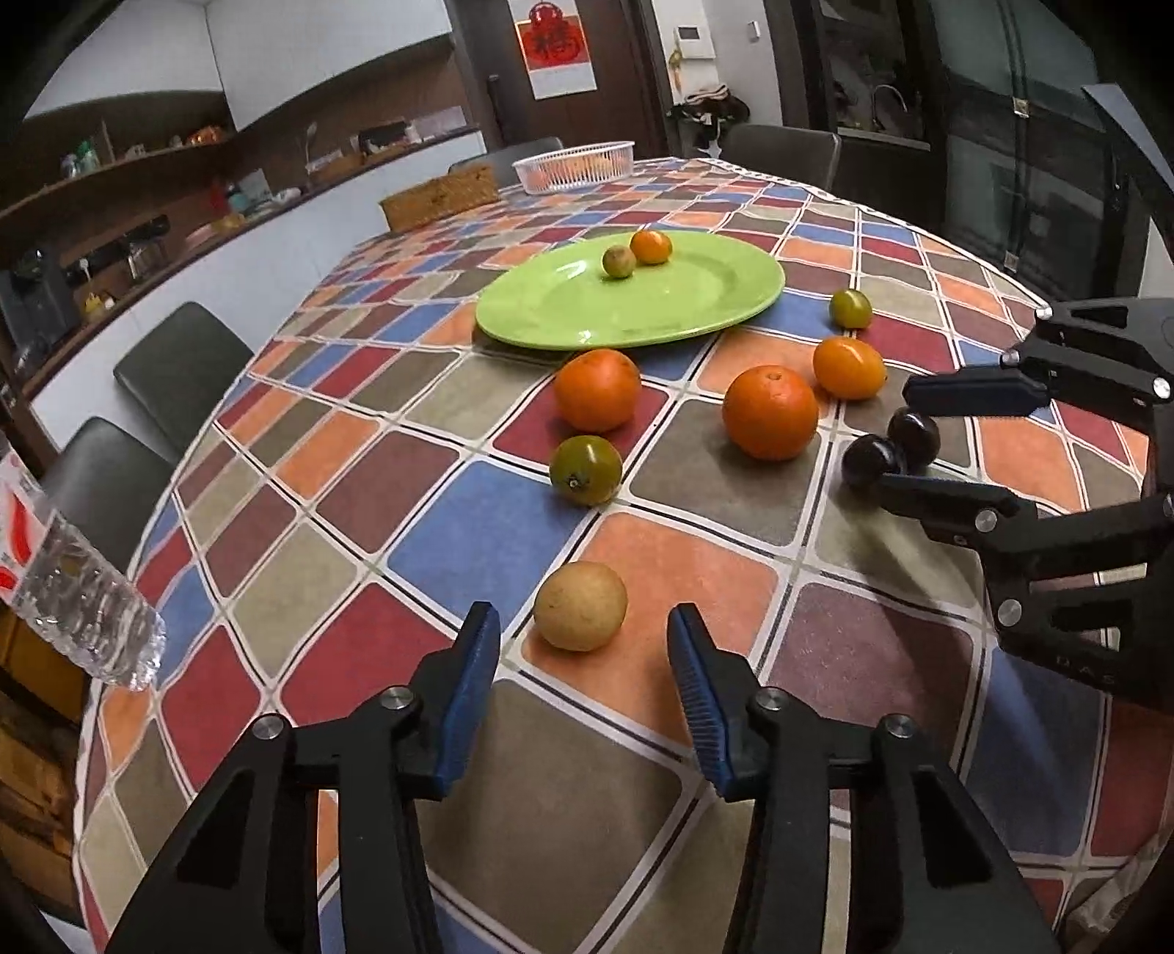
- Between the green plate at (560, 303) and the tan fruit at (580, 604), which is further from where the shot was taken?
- the green plate
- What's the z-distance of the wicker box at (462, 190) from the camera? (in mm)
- 773 mm
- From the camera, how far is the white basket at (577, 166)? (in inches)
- 27.9 in
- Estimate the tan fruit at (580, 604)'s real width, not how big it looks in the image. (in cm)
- 2.7 cm
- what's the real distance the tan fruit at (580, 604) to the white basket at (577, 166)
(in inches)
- 35.3 in
